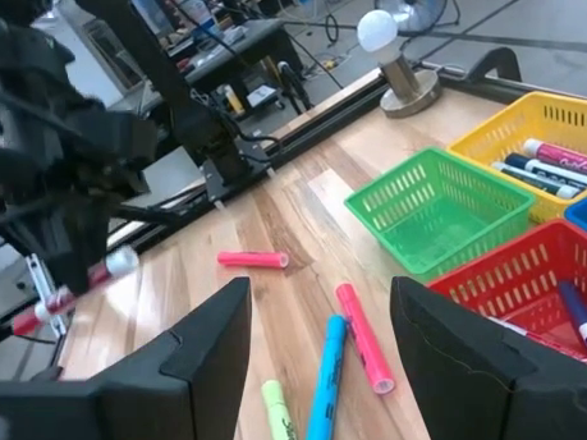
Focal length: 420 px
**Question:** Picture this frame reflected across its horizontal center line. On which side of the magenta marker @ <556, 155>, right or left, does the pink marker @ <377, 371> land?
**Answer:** left

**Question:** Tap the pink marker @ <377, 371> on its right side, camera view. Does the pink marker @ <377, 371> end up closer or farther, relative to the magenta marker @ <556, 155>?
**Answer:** farther

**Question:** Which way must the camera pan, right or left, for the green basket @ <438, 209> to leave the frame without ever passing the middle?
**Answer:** left

